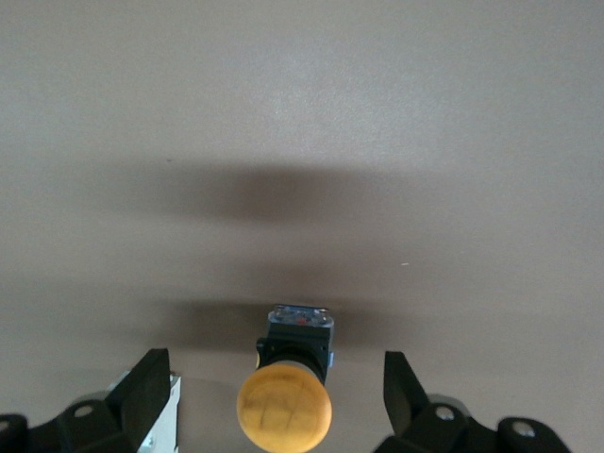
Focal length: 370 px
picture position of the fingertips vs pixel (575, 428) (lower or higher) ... Higher.
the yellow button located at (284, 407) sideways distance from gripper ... 3 mm to the right.
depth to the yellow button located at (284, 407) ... 143 mm.
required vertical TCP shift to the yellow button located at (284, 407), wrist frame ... 9 mm down.
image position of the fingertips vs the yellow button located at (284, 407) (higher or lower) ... Higher.
